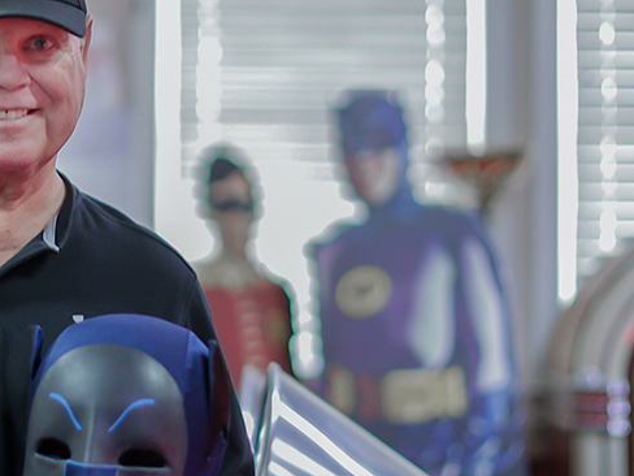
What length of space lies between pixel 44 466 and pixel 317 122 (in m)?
3.06

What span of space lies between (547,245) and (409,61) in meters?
0.81

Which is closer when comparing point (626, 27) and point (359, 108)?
point (359, 108)

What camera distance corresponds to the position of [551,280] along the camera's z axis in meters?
3.97

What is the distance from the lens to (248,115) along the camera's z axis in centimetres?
387

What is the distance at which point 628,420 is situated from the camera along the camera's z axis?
3186mm

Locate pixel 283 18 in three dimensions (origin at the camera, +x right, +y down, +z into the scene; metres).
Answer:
(-0.12, -0.77, 3.91)

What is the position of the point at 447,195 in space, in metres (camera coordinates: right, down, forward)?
(0.45, -0.15, 3.91)

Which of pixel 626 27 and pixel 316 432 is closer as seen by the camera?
pixel 316 432

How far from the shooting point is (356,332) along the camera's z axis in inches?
129

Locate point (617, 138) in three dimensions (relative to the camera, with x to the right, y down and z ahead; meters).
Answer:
(1.07, -0.35, 4.03)

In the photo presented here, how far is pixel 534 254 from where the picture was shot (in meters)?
3.97

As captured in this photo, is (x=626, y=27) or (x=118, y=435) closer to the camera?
(x=118, y=435)

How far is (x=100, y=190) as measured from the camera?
3184 millimetres

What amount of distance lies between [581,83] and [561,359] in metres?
1.15

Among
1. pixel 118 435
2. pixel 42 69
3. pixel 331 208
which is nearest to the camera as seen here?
pixel 118 435

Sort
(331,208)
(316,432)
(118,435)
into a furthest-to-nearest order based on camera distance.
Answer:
(331,208), (316,432), (118,435)

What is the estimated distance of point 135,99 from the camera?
3.65 m

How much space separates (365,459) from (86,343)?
71 cm

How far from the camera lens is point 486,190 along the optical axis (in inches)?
136

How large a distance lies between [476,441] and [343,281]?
23.7 inches

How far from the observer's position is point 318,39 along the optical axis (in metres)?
3.92

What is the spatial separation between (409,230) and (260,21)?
3.49ft
